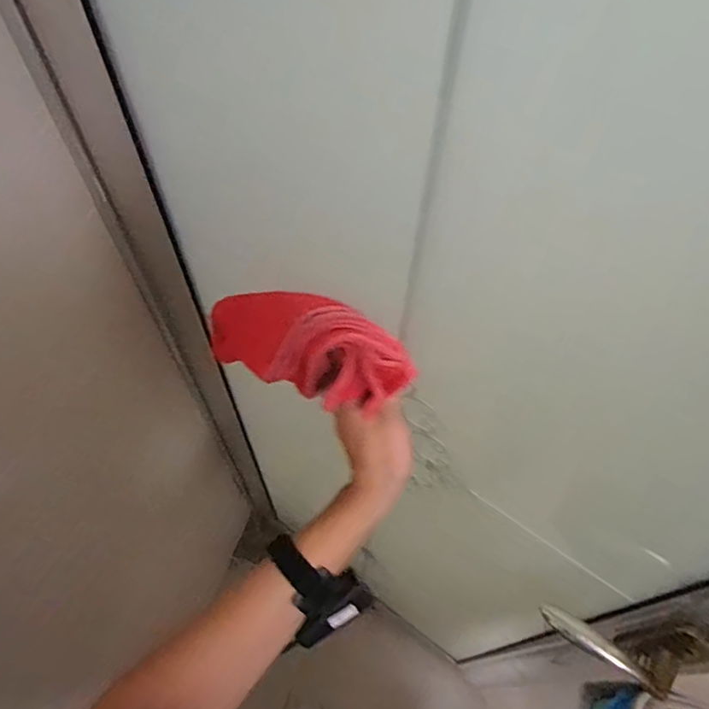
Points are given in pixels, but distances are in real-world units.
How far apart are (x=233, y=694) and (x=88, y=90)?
0.511m

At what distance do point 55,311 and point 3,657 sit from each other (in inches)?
22.06

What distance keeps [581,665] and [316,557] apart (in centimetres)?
116.0

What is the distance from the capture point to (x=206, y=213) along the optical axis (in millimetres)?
573

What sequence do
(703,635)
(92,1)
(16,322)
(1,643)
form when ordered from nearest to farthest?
(92,1)
(703,635)
(16,322)
(1,643)

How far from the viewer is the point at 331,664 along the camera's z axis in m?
1.312

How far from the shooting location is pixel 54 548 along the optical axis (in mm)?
799

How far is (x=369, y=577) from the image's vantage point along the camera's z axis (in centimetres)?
137.2

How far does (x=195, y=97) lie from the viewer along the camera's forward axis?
1.597ft

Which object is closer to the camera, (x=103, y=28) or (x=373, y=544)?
(x=103, y=28)

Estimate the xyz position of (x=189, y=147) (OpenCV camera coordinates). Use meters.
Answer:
(-0.155, -0.194, 0.509)

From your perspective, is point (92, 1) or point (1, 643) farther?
point (1, 643)

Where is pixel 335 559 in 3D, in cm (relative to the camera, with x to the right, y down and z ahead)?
(-1.5, 16.4, 43.0)

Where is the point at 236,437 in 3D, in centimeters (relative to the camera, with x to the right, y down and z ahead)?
(-23.5, 16.6, 107.4)

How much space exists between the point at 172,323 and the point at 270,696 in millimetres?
974

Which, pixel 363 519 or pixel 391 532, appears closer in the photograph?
pixel 363 519

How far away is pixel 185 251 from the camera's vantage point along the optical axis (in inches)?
22.93

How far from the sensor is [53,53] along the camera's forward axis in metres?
0.446

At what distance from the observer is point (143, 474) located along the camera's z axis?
0.862 metres

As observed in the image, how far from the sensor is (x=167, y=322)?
0.779 metres

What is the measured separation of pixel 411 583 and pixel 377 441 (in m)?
1.072

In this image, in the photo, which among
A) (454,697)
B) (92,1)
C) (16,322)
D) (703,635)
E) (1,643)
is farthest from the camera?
(454,697)

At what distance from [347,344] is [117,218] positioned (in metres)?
0.357
